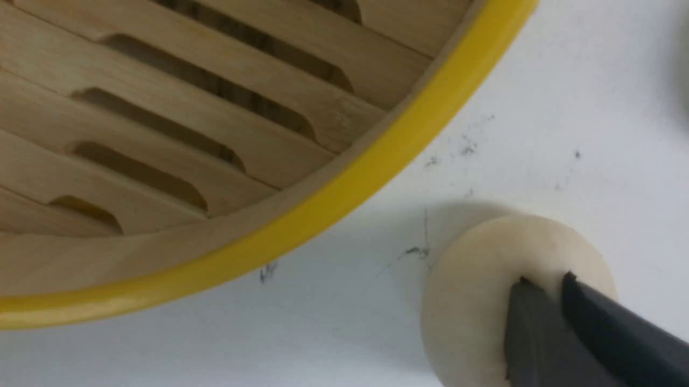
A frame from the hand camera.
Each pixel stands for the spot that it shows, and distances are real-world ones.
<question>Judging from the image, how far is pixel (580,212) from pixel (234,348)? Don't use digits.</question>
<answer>Twelve centimetres</answer>
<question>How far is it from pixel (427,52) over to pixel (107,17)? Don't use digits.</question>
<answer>Seven centimetres</answer>
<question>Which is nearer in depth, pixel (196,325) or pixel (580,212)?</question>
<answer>Pixel (580,212)</answer>
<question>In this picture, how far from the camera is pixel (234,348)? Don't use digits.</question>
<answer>Seventeen centimetres</answer>
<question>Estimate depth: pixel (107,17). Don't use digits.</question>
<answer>Eleven centimetres</answer>
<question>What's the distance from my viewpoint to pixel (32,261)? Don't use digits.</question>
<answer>Eleven centimetres</answer>
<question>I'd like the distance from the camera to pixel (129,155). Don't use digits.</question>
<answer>Twelve centimetres</answer>
